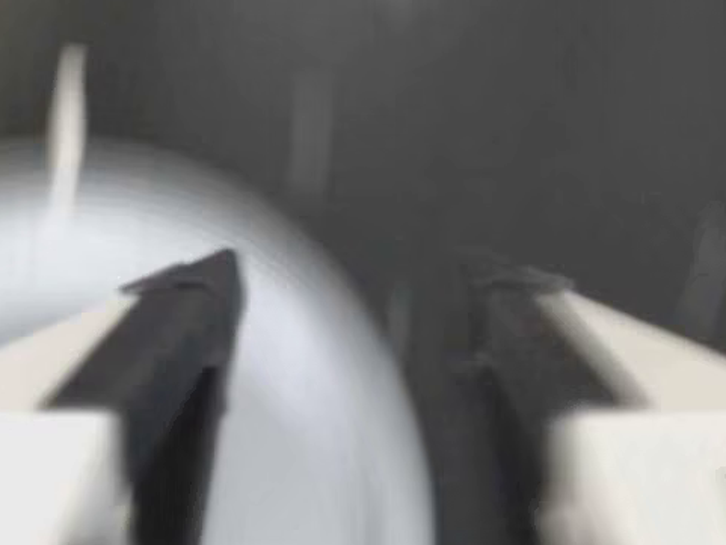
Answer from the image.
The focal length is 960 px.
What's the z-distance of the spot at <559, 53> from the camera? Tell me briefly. I'd estimate 53.0 cm.
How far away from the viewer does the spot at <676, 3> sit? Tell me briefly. The depth is 58.4 cm.
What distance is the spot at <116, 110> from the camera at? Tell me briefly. 41.5 cm, roughly.
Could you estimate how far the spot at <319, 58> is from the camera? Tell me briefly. About 46.8 cm.
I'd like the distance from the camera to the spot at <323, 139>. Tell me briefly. I'd say 45.0 cm.
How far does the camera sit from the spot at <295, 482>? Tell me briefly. 35.8 cm, roughly.
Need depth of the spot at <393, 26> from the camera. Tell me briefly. I'd say 49.3 cm.
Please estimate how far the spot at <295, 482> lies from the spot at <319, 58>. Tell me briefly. I get 21.3 cm.
